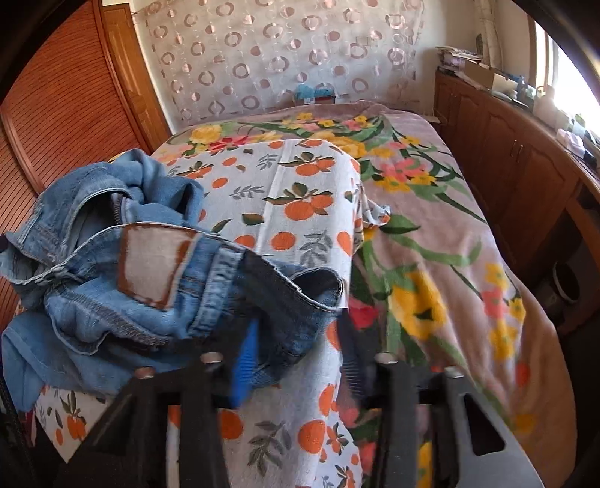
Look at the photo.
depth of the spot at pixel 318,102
The spot at pixel 318,102 sits about 1449 mm away.
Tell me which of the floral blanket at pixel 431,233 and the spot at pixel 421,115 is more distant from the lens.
The spot at pixel 421,115 is the more distant one.
